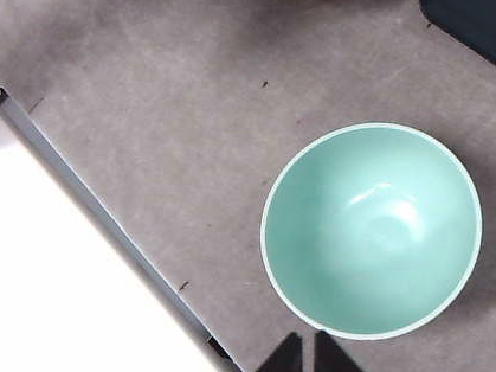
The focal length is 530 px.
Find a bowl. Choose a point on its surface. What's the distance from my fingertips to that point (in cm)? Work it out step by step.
Where the fingertips would meet: pixel (309, 349), depth ≈ 12.3 cm
Bowl: pixel (374, 229), depth ≈ 33.7 cm
Forward = object depth − fingertip depth = 33.7 − 12.3 = 21.4 cm
Right of the fingertips ≈ 4.3 cm
Down from the fingertips ≈ -2.5 cm
Distance = √(forward² + right² + down²) = √(21.4² + 4.3² + (-2.5)²) = 22.0 cm
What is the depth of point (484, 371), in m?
0.302
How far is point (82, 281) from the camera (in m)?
0.394
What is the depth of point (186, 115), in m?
0.410
